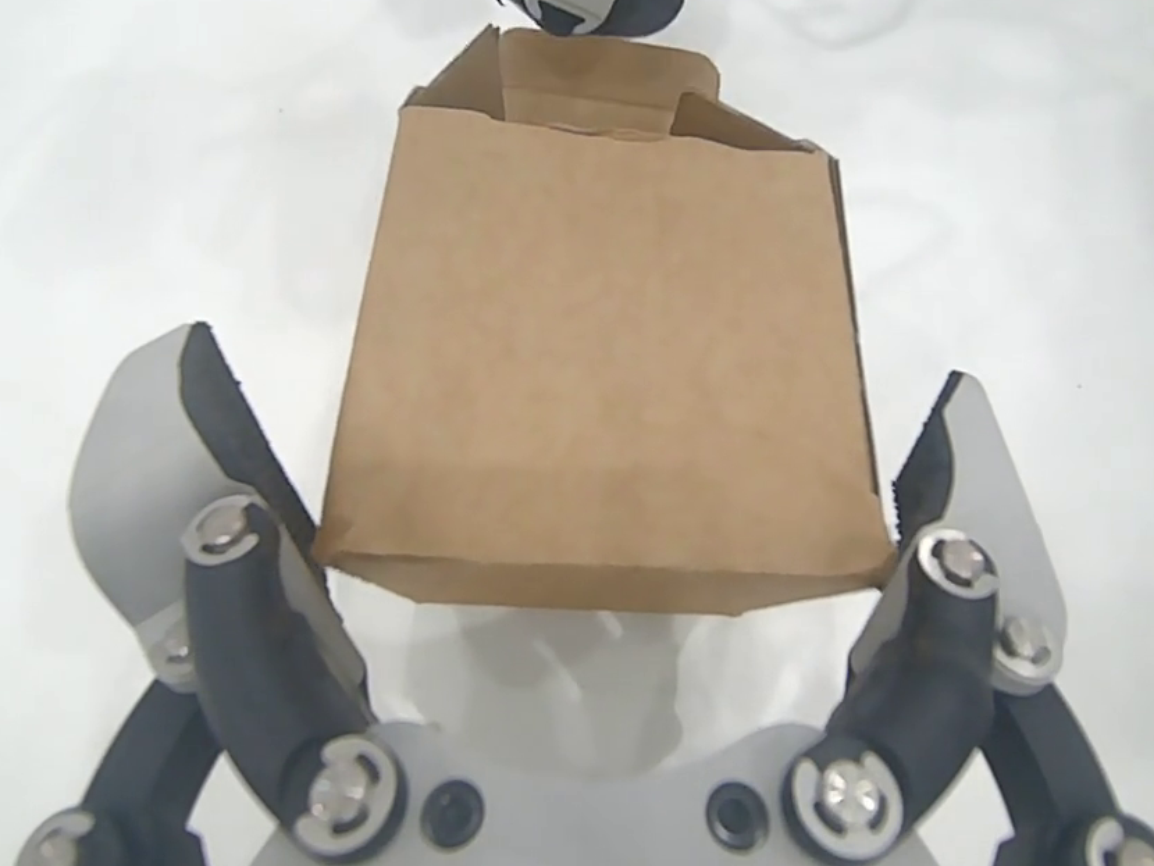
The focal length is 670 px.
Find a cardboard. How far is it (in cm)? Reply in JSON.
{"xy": [604, 394], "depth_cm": 9.8}
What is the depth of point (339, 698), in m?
0.07
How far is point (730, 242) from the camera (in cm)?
11.3
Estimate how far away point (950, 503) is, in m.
0.09
